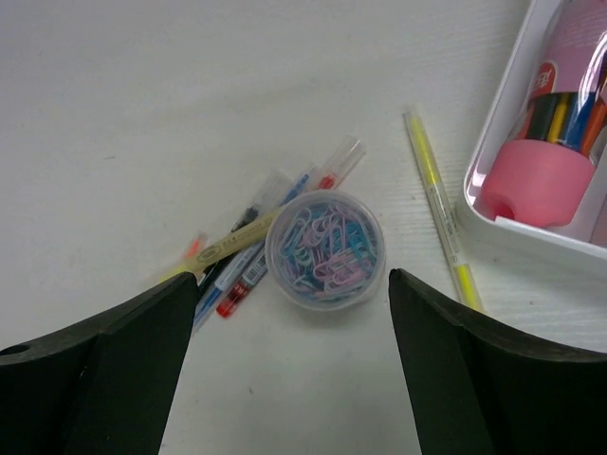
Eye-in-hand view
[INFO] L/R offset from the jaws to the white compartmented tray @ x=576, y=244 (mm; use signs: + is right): +119
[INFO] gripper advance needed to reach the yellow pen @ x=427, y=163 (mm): 89
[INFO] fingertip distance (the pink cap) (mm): 118
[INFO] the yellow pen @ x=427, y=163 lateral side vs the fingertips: right
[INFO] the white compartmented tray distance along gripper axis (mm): 14
